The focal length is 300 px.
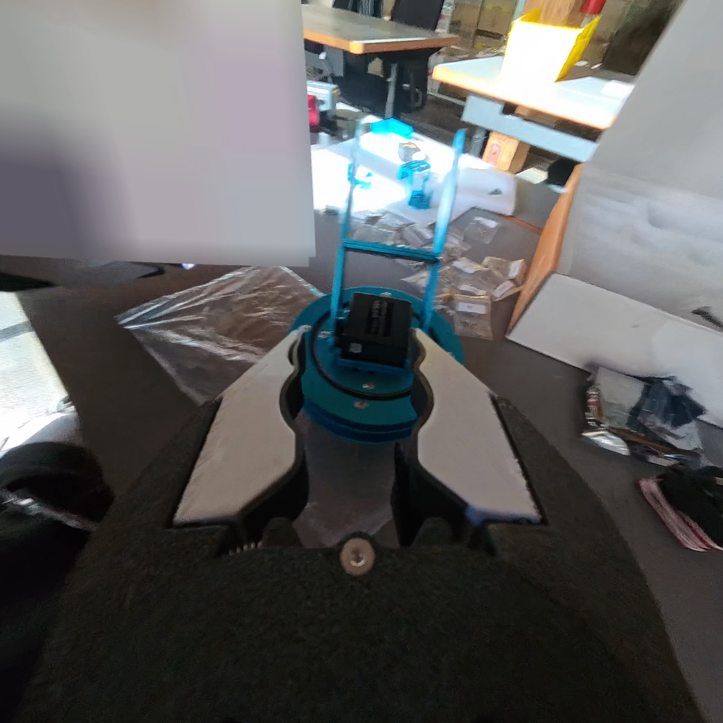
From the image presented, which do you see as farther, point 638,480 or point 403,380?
point 638,480

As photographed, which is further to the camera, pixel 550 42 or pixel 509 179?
pixel 550 42

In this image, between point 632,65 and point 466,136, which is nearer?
point 466,136

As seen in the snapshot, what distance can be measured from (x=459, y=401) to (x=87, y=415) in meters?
0.294

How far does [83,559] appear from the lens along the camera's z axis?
0.056m

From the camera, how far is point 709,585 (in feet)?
0.657

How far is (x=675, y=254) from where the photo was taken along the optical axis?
0.328 metres

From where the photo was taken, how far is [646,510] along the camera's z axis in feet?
0.742

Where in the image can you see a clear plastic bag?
(219, 325)

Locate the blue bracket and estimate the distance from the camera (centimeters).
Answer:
(391, 250), 17.0 centimeters

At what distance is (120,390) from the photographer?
0.258m

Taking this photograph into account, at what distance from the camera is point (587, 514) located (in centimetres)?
6.2

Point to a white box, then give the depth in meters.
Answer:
(606,325), 0.263 meters

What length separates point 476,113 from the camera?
1.153m

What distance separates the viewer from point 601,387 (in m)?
0.269

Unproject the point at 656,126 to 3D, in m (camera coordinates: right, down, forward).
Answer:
(0.319, -0.253, 0.331)

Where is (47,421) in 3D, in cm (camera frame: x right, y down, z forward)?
(-40.6, 7.8, 39.2)

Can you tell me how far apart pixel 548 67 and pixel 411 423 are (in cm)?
149.9

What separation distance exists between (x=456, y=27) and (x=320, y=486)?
490.3 cm

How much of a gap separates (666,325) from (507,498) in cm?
27.9

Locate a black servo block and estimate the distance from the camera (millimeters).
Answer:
[373,331], 185 millimeters
